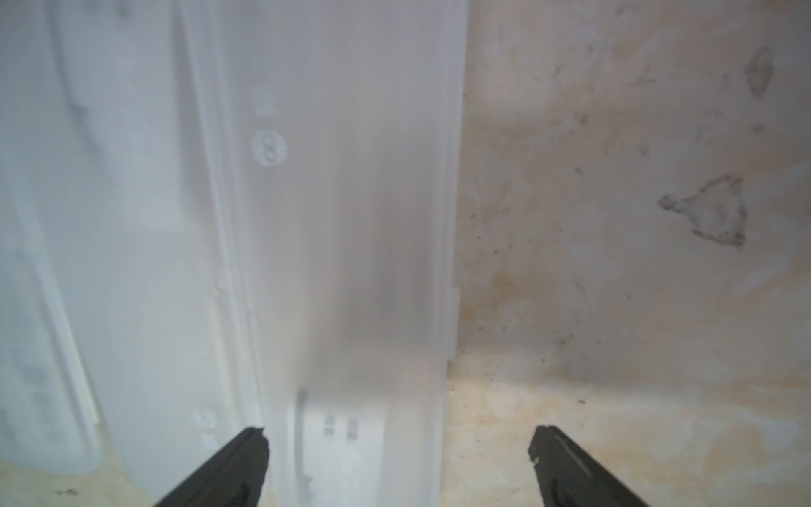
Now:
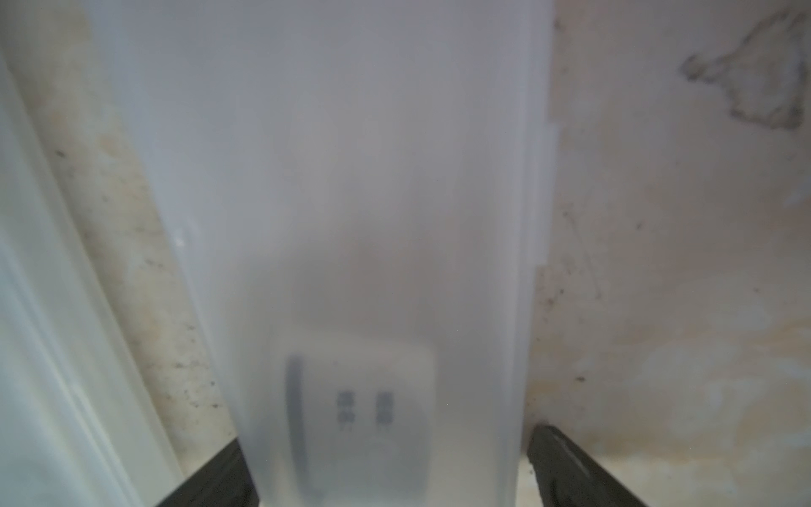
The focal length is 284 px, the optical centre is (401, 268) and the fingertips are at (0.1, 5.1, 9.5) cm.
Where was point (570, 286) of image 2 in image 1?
[578, 333]
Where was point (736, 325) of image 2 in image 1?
[701, 376]
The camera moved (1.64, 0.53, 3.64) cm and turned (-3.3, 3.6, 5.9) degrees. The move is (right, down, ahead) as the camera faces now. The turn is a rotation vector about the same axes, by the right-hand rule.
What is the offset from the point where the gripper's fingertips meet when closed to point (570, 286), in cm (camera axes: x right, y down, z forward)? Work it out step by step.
Same point in image 1: (578, 333)
Lens distortion: small
Corrected for the turn = (578, 333) rotated by (3.3, -3.6, -5.9) degrees = (557, 297)
Disparity in x = 557 - 570 = -13 px
Pixels from centre = 557 - 401 = 156 px
Depth = (focal length * move right - pixels from centre * move ahead) / disparity = (284 * 1.64 - 156 * 3.64) / (-13) = (465.76 - 567.84) / (-13) = -102.08 / (-13) = 7.9 cm
Right of the camera = (x - centre x) * depth / focal length = (570 - 401) * 7.9 / 284 = 4.7 cm
Down from the camera = (y - centre y) * depth / focal length = (286 - 268) * 7.9 / 284 = 0.5 cm
From the fingertips = (right, down, depth) - fingertips = (4.7, 0.5, 7.9) - (0.1, 5.1, 9.5) = (4.6, -4.6, -1.6) cm
Would the fingertips close on that exact spot? no
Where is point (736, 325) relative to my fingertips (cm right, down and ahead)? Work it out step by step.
Same point in image 1: (701, 376)
Lens distortion: small
Corrected for the turn = (701, 376) rotated by (3.3, -3.6, -5.9) degrees = (669, 324)
Disparity in x = 669 - 736 = -67 px
Pixels from centre = 669 - 401 = 268 px
Depth = (focal length * move right - pixels from centre * move ahead) / disparity = (284 * 1.64 - 268 * 3.64) / (-67) = (465.76 - 975.52) / (-67) = -509.76 / (-67) = 7.6 cm
Right of the camera = (x - centre x) * depth / focal length = (736 - 401) * 7.6 / 284 = 9.0 cm
Down from the camera = (y - centre y) * depth / focal length = (325 - 268) * 7.6 / 284 = 1.5 cm
From the fingertips = (right, down, depth) - fingertips = (9.0, 1.5, 7.6) - (0.1, 5.1, 9.5) = (8.9, -3.6, -1.9) cm
Would the fingertips close on that exact spot? no
